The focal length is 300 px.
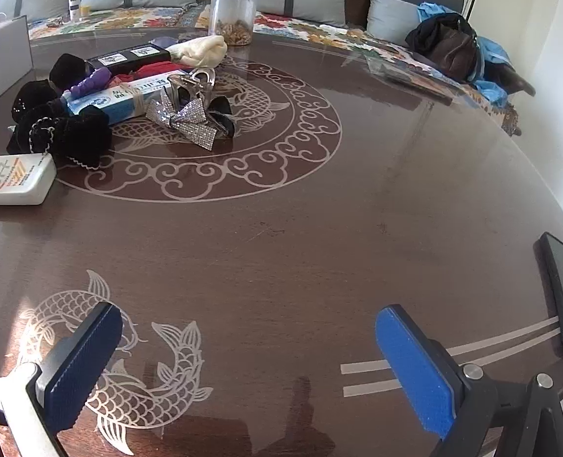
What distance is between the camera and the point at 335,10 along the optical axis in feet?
3.586

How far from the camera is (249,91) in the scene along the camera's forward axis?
34.4 cm

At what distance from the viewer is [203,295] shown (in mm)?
168

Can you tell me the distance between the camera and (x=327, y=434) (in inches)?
5.14

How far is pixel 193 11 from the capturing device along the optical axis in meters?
0.906

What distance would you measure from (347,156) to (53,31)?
1154 millimetres

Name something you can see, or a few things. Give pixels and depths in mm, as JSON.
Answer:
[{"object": "white sunscreen bottle", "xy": [6, 182], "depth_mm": 161}, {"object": "silver glitter bow", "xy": [187, 118], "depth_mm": 239}, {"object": "dark round table", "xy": [266, 255], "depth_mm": 196}, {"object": "cream cloth", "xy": [202, 49], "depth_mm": 316}, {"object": "black flat box", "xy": [126, 57], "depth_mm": 295}, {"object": "blue-white box", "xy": [114, 101], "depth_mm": 239}]

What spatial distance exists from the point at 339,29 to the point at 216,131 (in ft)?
3.906

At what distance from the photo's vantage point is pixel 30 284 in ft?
0.455

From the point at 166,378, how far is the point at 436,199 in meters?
0.282

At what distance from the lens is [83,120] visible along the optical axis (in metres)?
0.199

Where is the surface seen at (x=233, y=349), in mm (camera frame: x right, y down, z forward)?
(-24, 65, 151)

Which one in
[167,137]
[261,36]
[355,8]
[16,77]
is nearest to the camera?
[167,137]

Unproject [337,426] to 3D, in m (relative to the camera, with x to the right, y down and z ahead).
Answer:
(0.033, 0.105, 0.134)

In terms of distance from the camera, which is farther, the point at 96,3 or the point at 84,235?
the point at 96,3

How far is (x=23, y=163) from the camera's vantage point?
0.576ft

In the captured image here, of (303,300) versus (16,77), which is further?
(16,77)

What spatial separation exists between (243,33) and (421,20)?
3.741 feet
